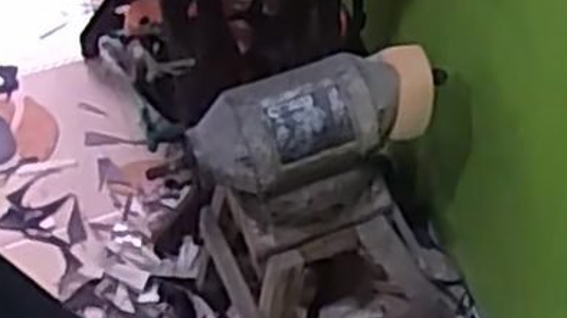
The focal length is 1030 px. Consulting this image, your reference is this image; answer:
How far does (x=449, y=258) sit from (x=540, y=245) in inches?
10.82

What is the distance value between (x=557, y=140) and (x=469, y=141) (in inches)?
10.18

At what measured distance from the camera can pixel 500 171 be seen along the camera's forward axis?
4.340ft

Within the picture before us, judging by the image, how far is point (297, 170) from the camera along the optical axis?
3.807 feet

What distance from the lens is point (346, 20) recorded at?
62.46 inches

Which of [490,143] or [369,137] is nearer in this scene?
[369,137]

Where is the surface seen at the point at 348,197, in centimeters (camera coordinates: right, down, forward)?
(8.1, 4.7, 126.1)

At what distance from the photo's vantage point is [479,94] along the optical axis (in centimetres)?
128.1

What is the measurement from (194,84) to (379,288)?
1.339ft

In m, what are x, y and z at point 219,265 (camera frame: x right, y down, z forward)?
(-0.087, 0.146, 1.433)

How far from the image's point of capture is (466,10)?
1234 millimetres

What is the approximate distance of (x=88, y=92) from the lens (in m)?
1.88

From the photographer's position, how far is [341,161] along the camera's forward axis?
1189mm

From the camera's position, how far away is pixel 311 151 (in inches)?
45.29

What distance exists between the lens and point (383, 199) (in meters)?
1.28

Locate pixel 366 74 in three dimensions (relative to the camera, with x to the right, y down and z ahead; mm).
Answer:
(98, -100, 1201)

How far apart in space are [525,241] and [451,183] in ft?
0.67

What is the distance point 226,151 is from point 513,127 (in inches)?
14.00

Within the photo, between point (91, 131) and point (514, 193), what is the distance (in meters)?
0.81
